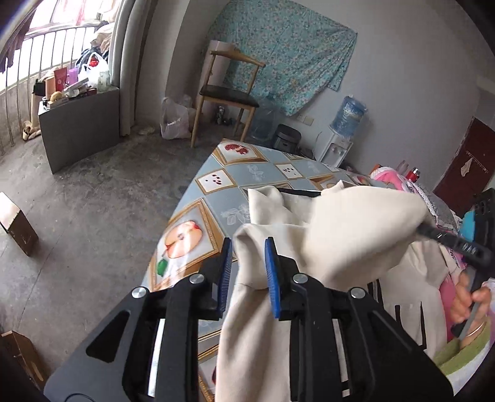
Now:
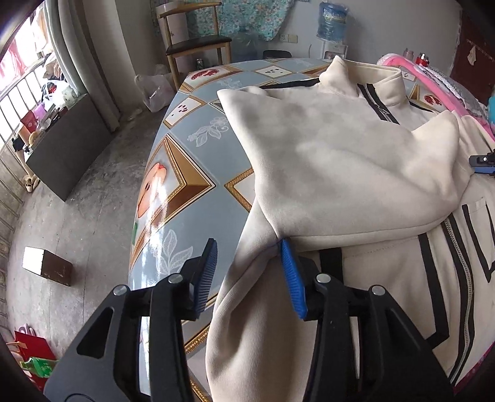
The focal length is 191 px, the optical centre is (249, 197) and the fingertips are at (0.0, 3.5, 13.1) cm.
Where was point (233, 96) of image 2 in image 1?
[258, 199]
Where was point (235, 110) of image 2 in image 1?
[258, 213]
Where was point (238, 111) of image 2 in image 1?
[259, 214]
